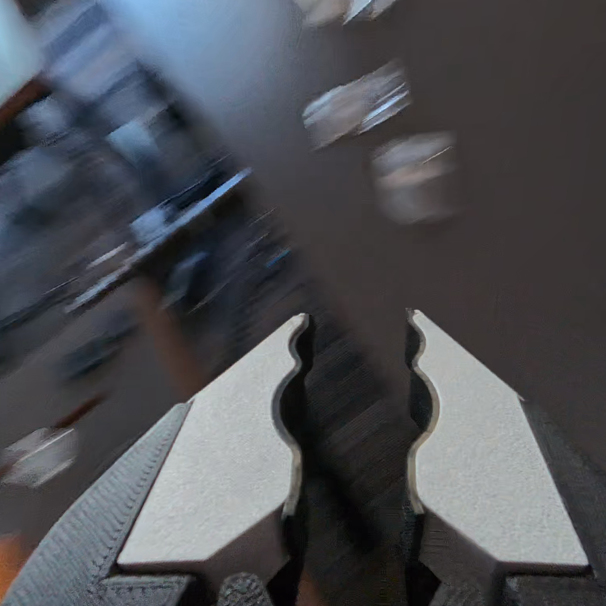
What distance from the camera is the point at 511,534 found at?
58 millimetres

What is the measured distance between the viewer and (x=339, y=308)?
0.911 ft

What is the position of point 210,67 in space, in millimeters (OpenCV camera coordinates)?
(-69, -191, 395)

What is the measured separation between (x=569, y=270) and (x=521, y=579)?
0.223 m

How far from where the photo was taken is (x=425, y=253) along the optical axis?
10.50 inches

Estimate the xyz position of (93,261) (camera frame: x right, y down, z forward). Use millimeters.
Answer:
(-824, -150, 1921)

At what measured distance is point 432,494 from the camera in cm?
6.7

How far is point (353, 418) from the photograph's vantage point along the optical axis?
1.227 meters

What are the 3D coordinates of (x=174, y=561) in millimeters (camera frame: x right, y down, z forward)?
(-18, 39, 63)

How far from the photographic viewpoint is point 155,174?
195.5 cm

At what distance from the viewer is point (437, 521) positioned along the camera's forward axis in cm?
6.3

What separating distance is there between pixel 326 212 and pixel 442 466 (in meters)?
0.250

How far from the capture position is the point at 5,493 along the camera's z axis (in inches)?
32.19

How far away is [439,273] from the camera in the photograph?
25.9cm

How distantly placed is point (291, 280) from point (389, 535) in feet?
2.889
